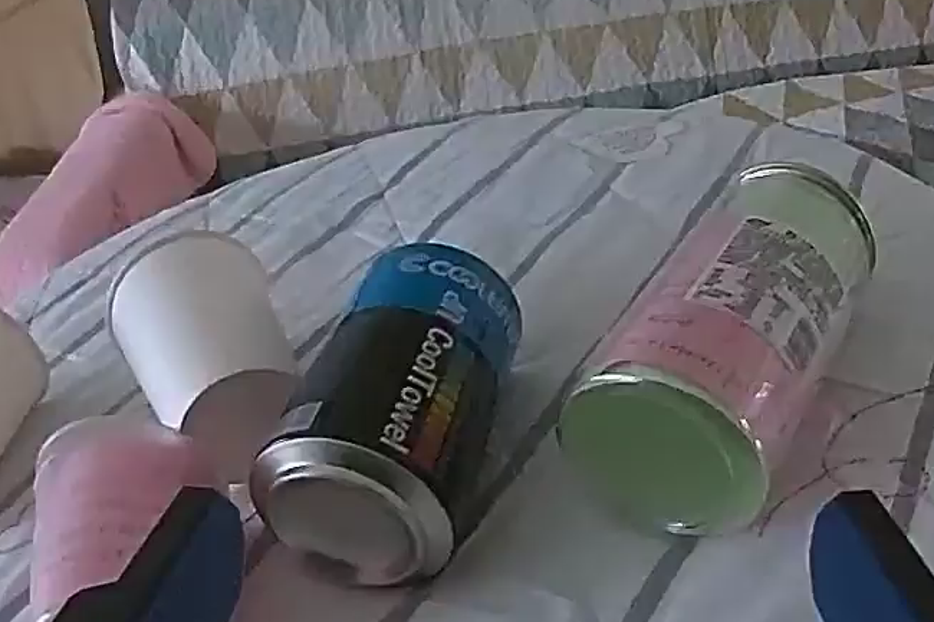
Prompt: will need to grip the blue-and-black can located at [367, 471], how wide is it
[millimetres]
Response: Approximately 59 millimetres.

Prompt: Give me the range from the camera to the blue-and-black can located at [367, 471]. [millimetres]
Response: The camera is 240 millimetres from the blue-and-black can located at [367, 471].

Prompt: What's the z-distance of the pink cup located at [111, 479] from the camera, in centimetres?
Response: 23.8 centimetres, roughly.

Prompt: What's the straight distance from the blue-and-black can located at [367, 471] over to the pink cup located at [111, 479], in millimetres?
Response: Approximately 79 millimetres.

